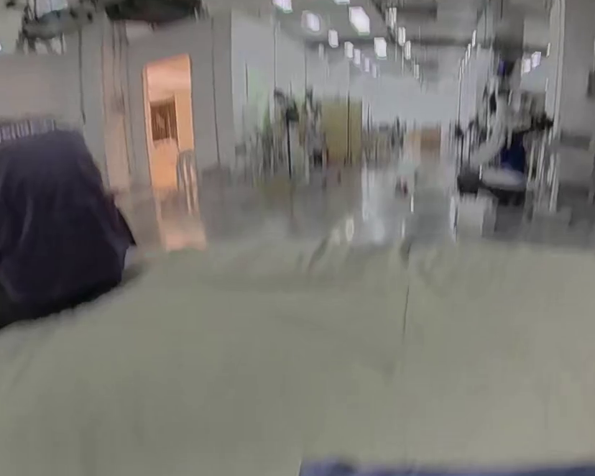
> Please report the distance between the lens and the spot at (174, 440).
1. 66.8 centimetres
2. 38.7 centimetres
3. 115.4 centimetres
2
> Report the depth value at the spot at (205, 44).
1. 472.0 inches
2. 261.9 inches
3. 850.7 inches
2
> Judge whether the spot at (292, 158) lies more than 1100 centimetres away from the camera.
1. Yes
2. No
2
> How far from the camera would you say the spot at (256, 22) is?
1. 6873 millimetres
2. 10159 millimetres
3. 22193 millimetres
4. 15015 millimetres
1
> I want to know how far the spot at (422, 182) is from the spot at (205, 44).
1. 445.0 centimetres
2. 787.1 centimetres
1
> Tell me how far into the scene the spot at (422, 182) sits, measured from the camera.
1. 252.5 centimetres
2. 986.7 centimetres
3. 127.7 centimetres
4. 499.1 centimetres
4
